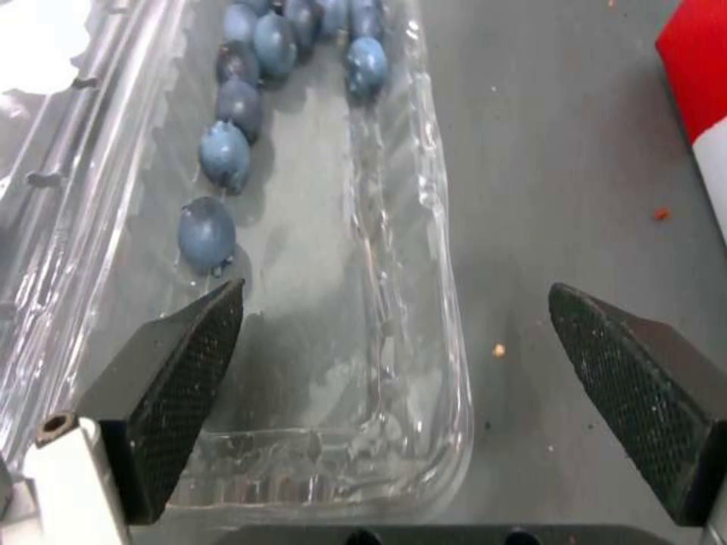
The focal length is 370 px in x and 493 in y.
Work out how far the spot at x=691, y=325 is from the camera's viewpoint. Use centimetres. 14.6 cm from the camera.
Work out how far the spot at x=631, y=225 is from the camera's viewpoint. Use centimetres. 16.5 cm from the camera.
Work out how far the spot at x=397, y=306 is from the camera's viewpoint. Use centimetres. 13.8 cm from the camera.
